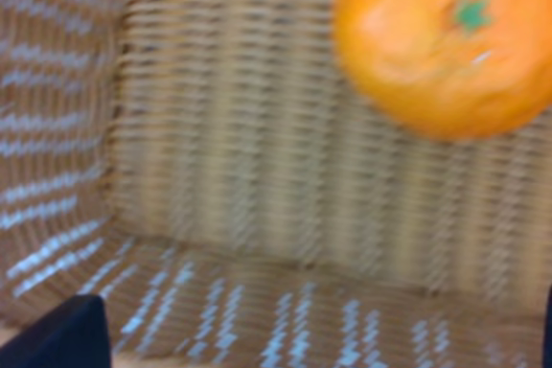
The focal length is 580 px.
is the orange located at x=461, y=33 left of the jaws no
